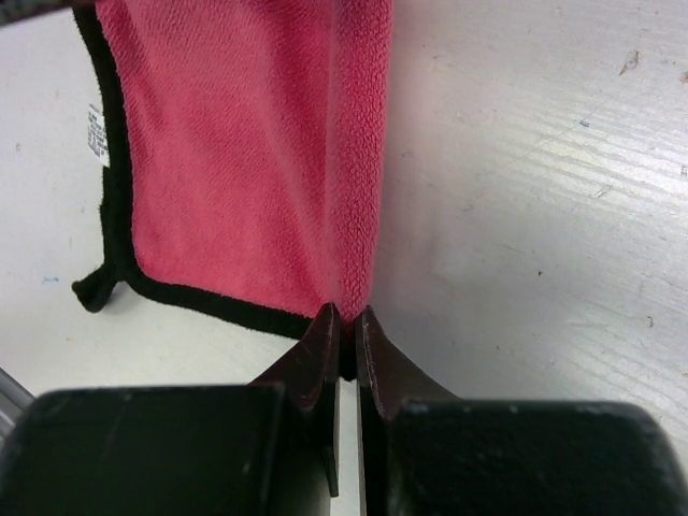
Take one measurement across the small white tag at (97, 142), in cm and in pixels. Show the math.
True size ~ 2.9 cm
Edge pixels: (93, 105), (100, 163)
Size in pixels = sqrt((100 - 93)**2 + (163 - 105)**2) = 58 px
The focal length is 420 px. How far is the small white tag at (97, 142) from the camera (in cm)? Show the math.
Depth = focal length * true size / size in pixels = 420 * 2.9 / 58 = 21.0 cm
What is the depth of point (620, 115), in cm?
12.5
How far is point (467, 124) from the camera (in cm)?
14.3
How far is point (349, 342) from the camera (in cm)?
14.1
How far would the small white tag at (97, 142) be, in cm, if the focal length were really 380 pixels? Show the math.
Depth = focal length * true size / size in pixels = 380 * 2.9 / 58 = 19.0 cm
